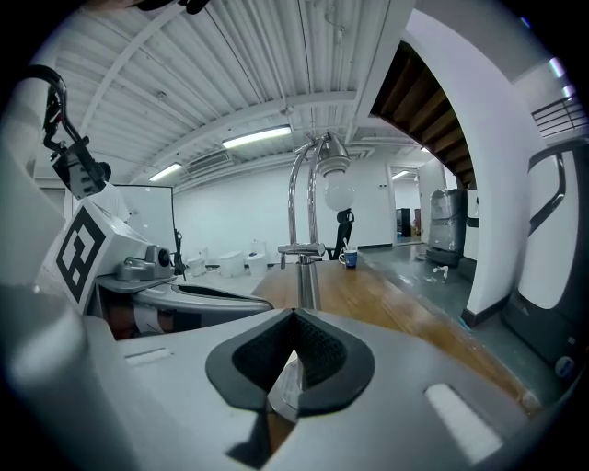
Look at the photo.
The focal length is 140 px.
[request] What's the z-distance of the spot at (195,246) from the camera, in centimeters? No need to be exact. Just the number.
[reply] 349
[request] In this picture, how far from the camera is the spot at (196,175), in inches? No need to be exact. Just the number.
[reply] 117
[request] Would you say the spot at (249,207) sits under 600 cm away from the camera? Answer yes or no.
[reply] yes
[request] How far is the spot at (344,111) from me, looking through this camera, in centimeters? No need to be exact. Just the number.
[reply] 175
